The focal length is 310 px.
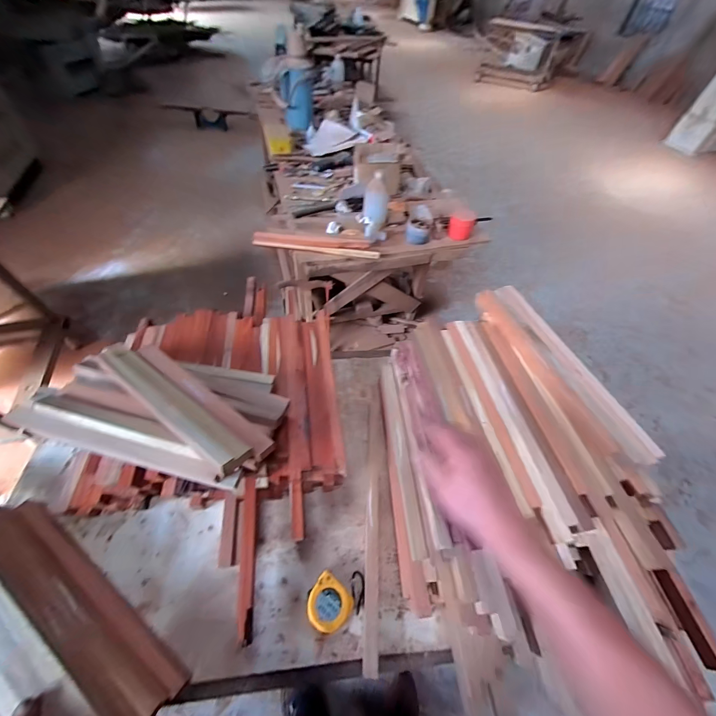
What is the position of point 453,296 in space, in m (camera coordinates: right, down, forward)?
(0.677, -0.432, 2.167)

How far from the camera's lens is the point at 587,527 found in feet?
1.476

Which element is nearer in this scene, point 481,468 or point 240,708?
point 481,468

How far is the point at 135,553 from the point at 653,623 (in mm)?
785

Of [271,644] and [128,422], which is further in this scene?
[128,422]

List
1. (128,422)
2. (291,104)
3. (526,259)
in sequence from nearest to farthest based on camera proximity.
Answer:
(128,422) → (291,104) → (526,259)

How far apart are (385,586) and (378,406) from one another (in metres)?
0.331

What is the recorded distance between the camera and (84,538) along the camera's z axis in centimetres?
53.4

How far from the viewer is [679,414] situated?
5.497 ft

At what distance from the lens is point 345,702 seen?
0.918 metres

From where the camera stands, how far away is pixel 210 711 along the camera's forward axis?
2.926 ft

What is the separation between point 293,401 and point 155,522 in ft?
1.051

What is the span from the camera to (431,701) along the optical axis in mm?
936

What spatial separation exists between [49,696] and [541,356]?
86.1 cm

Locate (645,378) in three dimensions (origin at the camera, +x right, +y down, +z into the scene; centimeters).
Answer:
(171.3, 12.4, 182.9)

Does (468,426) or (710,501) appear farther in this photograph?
(710,501)

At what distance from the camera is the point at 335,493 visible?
0.622 meters

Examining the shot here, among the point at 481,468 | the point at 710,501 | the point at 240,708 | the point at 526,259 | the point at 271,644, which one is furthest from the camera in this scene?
the point at 526,259

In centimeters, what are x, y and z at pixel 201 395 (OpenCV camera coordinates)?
(-25.7, 6.1, 50.2)

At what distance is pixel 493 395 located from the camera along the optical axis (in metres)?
0.567

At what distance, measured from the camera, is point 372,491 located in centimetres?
59.7

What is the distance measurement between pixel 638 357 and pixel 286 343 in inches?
91.03

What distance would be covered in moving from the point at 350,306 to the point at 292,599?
1.367 meters
